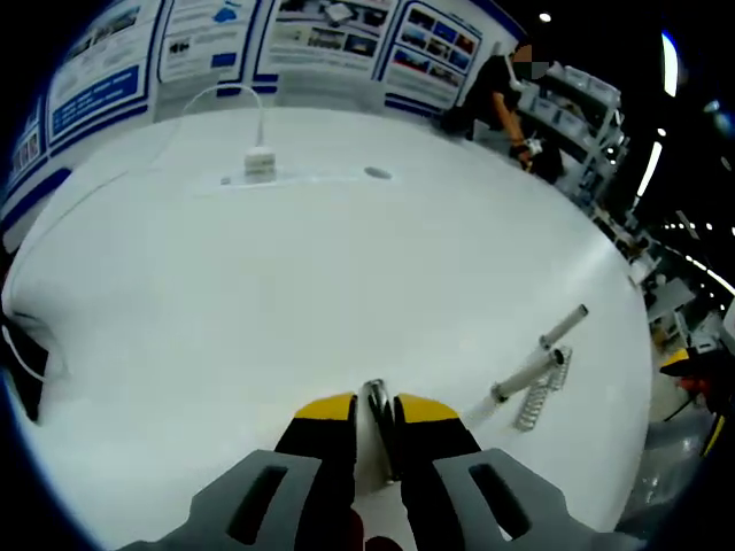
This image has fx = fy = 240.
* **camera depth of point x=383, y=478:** 95 millimetres
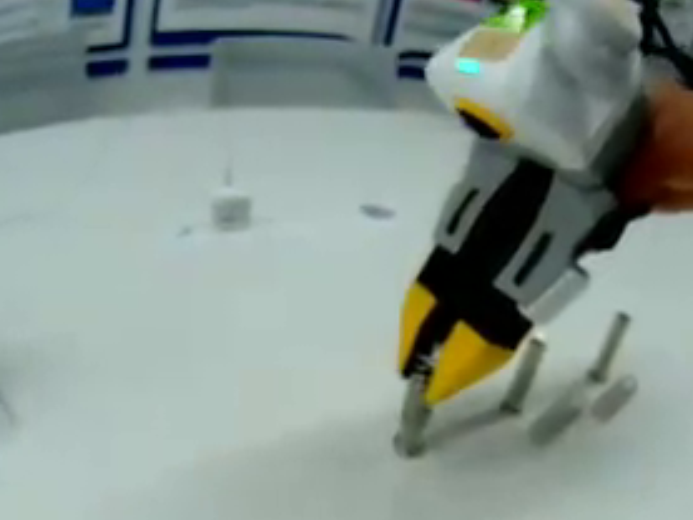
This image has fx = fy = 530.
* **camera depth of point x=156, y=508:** 230 millimetres
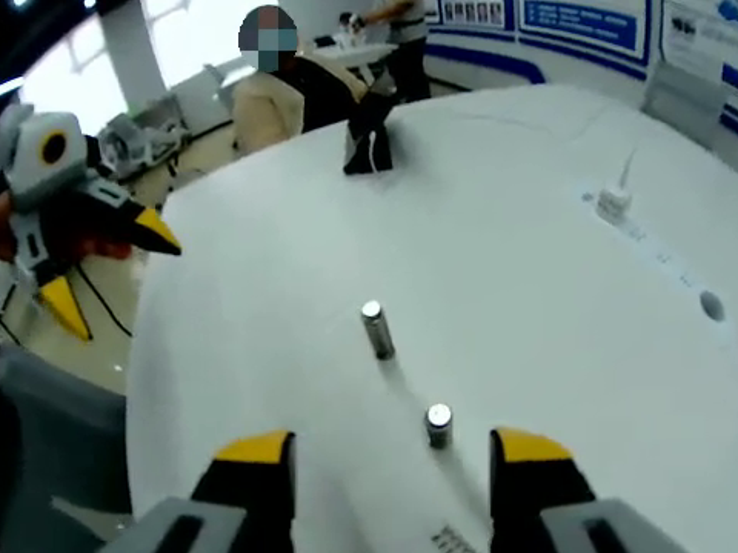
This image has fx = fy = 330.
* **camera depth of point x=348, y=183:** 437 millimetres
